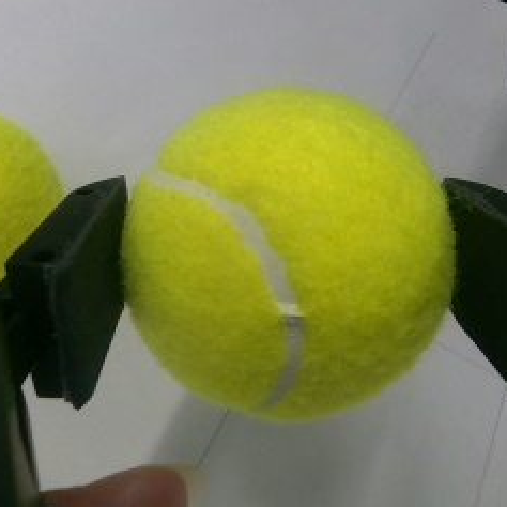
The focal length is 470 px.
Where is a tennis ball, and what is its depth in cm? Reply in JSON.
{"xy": [287, 255], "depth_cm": 6.1}
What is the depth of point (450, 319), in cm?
19.6
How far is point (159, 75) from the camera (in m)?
0.238
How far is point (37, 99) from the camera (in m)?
0.221
